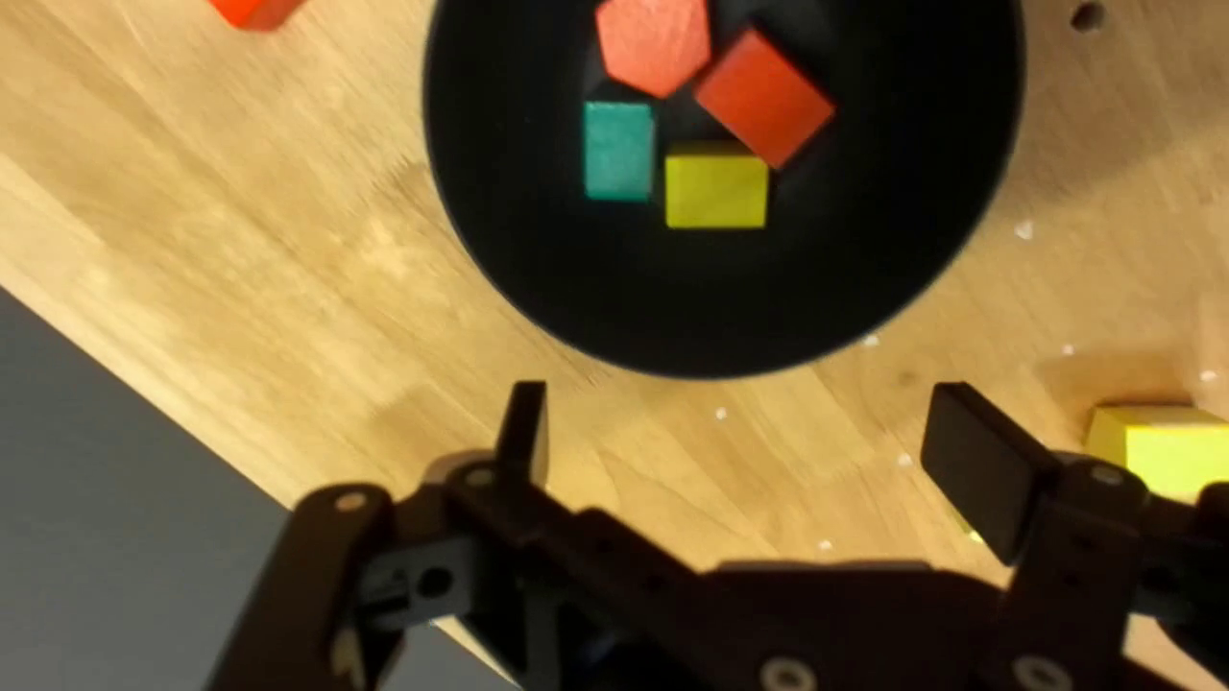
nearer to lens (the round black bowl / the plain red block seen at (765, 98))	the plain red block
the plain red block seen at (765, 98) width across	38 mm
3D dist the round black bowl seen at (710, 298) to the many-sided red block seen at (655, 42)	97 mm
